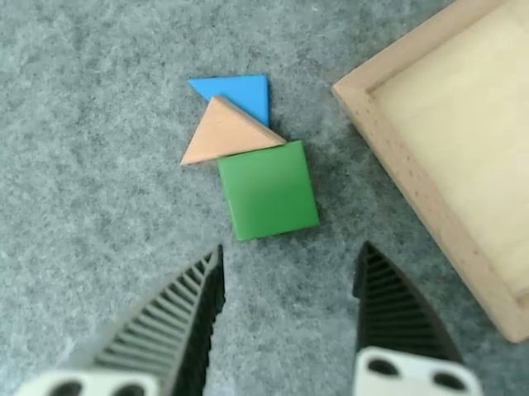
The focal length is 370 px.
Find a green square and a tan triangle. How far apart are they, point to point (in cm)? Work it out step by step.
Green square: pixel (265, 181), depth ≈ 13.6 cm
Tan triangle: pixel (226, 131), depth ≈ 13.6 cm
Offset in the image plane ≈ 2.3 cm
Depth offset = 13.6 − 13.6 = 0.0 cm
Total distance = √(offset in the image plane² + depth offset²) = √(2.3² + 0.0²) = 2.3 cm
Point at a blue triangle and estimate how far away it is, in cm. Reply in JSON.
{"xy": [246, 91], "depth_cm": 14.3}
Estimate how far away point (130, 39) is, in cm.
15.8
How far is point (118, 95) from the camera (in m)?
0.158
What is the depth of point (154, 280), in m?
0.154
